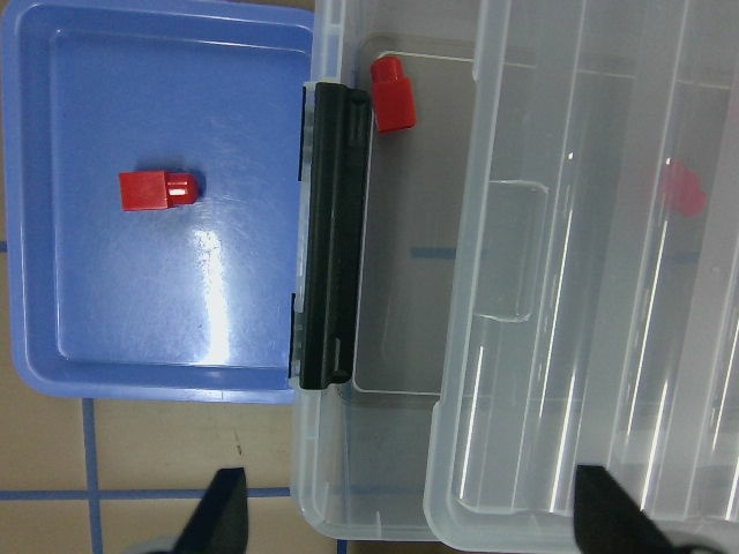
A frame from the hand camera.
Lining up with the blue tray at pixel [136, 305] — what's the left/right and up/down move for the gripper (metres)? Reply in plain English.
To line the gripper up with the blue tray, it should move 0.224 m to the left and 0.000 m up.
